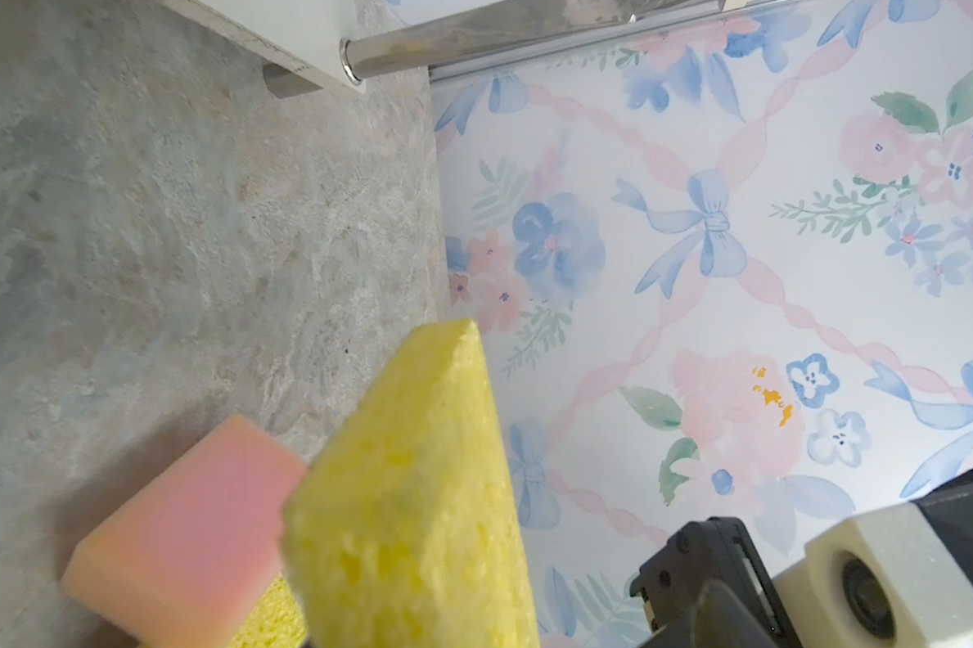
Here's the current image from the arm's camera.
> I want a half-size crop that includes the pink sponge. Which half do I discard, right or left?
right
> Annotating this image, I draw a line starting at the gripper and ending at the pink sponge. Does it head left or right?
left
